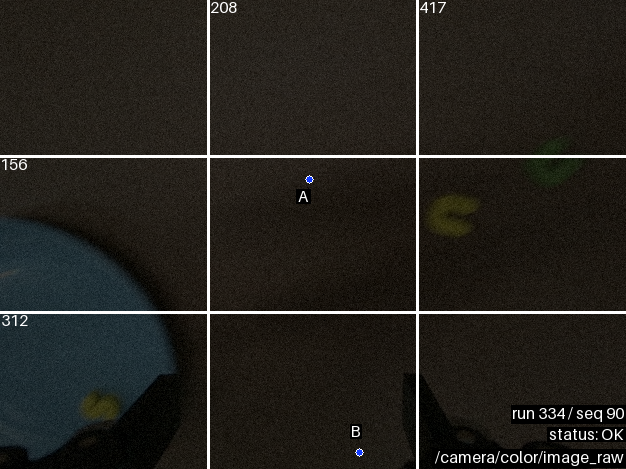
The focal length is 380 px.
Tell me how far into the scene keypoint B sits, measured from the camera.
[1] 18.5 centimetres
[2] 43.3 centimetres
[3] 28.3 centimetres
3
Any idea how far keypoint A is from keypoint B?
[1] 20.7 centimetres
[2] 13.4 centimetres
1
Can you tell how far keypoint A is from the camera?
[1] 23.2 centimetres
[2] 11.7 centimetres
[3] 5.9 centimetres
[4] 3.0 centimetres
1
